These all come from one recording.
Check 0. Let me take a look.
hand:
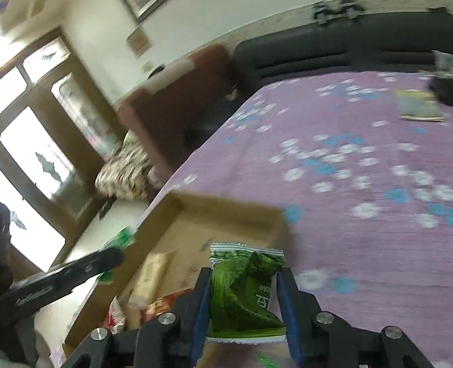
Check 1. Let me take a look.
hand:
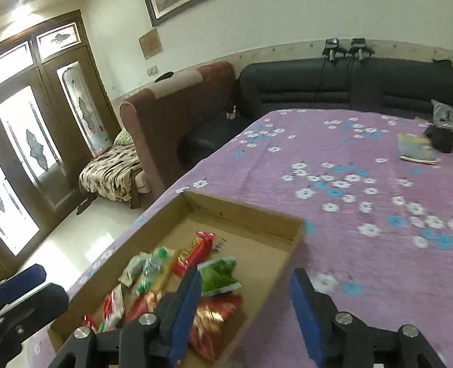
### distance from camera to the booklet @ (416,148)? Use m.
0.34 meters.

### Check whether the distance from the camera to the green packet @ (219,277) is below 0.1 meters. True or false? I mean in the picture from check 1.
False

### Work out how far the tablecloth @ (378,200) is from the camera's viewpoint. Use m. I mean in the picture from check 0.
Looks like 0.21 meters.

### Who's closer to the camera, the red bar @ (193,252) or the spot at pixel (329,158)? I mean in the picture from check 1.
That's the red bar @ (193,252).

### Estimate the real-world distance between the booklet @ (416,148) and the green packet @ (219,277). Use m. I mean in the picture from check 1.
Just about 0.44 meters.

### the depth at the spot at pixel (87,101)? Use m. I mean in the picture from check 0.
The camera is 2.64 meters from the spot at pixel (87,101).

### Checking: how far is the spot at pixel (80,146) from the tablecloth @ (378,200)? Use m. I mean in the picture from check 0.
That's roughly 3.23 meters.

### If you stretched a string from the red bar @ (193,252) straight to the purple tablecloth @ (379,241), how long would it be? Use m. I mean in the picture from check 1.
About 0.22 meters, straight-line.

